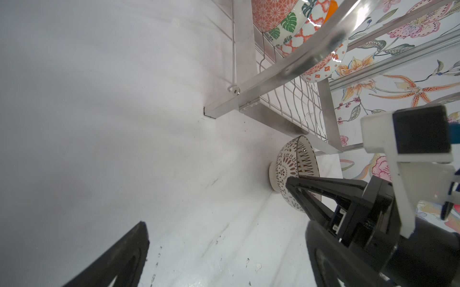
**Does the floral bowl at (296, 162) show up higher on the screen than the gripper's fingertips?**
yes

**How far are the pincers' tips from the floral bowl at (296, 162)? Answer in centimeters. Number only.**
15.5

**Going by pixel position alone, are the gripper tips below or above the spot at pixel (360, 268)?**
above

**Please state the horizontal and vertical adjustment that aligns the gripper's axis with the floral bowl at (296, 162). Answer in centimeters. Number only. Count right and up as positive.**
9.4, -3.6

